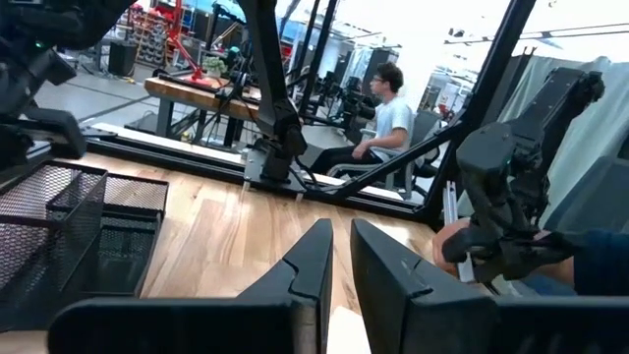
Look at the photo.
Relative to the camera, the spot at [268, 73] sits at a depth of 56.8 cm.
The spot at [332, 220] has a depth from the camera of 60.1 cm.
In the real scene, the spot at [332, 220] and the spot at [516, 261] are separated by 31.9 cm, point to point.
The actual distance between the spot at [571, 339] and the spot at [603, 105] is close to 274.4 cm.
